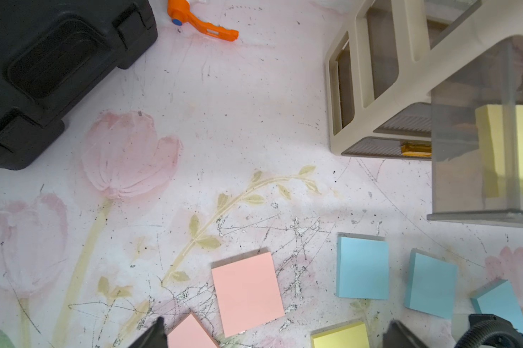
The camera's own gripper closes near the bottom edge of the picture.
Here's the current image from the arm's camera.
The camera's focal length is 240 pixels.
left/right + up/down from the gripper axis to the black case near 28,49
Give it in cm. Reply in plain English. Just 24.3 centimeters left and 10.7 centimeters up.
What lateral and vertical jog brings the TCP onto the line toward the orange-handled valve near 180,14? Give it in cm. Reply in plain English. Move the gripper 12.7 centimeters left and 15.2 centimeters up.
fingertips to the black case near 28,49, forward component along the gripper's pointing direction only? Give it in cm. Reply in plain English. I'd say 20.9 centimeters.
